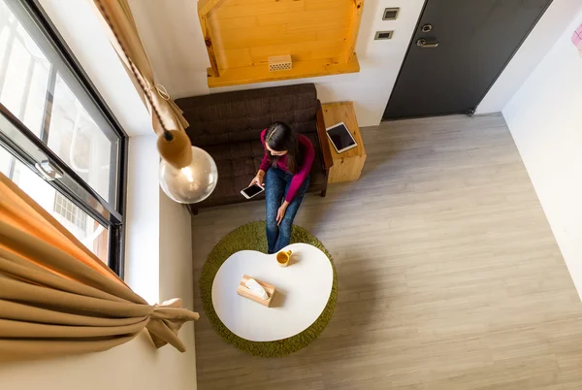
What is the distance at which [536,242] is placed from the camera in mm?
3721

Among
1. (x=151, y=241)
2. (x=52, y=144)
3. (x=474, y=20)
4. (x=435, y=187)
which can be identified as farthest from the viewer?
(x=435, y=187)

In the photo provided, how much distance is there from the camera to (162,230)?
285cm

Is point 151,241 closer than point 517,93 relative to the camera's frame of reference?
Yes

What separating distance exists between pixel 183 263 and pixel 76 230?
1074 millimetres

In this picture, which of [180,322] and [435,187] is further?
[435,187]

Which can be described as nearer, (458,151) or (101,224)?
(101,224)

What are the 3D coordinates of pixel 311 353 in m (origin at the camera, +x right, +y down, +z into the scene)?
(0.16, 1.24, 3.28)

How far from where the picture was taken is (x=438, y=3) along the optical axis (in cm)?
301

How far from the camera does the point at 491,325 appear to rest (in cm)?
341

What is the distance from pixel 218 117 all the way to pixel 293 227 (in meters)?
1.14

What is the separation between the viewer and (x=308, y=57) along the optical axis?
3350 millimetres

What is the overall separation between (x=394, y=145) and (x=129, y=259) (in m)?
2.69

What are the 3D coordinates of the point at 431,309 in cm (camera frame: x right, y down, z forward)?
(115, 95, 346)

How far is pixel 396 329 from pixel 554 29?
2.75 m

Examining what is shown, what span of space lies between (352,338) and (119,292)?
83.8 inches

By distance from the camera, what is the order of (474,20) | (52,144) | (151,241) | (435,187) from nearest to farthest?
(52,144)
(151,241)
(474,20)
(435,187)

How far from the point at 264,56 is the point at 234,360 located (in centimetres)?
238

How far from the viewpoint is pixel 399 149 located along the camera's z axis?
4.14m

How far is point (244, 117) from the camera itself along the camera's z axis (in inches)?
135

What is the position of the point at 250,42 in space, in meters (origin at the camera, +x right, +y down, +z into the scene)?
(-0.30, -1.14, 3.12)

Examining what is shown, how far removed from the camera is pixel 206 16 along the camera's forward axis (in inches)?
111

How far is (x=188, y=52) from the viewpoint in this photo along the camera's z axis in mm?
3113
